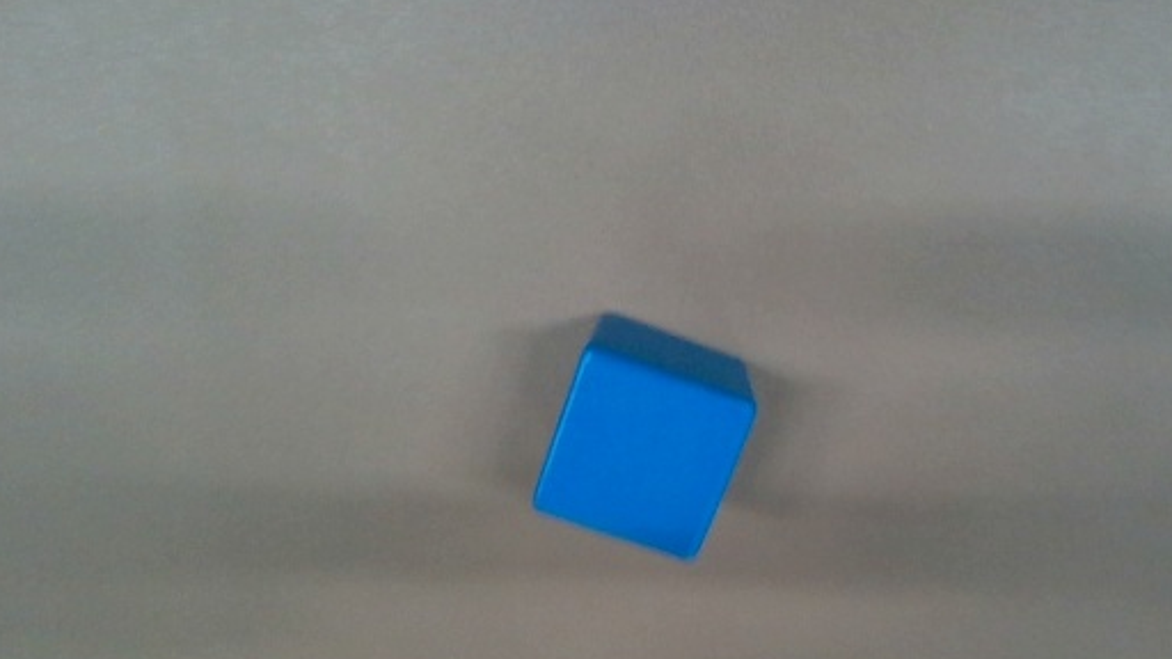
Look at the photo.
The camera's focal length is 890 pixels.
the depth at the blue block at (655, 417) (mm)?
The camera is 240 mm from the blue block at (655, 417).

I'm about to grab the blue block at (655, 417). How wide is it (mm)?
About 49 mm.

